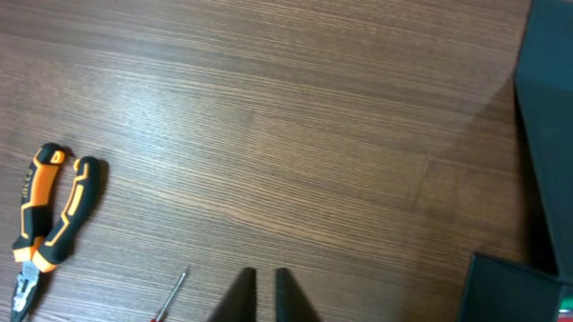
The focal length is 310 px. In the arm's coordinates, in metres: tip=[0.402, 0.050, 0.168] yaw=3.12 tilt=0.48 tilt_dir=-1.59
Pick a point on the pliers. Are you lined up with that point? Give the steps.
Pliers: pixel (43, 243)
Spot straight below the gripper: (267, 215)
Offset right in the image ≈ -0.187 m
Offset up in the image ≈ -0.025 m
Image right, in the arm's axes = (cos(yaw), sin(yaw)) = (cos(3.12), sin(3.12)) = (-1.000, 0.022)
Image up, in the arm's axes = (-sin(yaw), cos(yaw)) = (-0.022, -1.000)
Move = offset right × image right + offset up × image up = -0.187 × (-1.000, 0.022) + (-0.025) × (-0.022, -1.000) = (0.188, 0.021) m
Target = tip + move = (0.402, 0.050) + (0.188, 0.021) = (0.590, 0.071) m
Length of the move = √(0.188² + 0.021²) = 0.189 m
Lined up (within 0.02 m)? 0.189 ≥ 0.02, so no
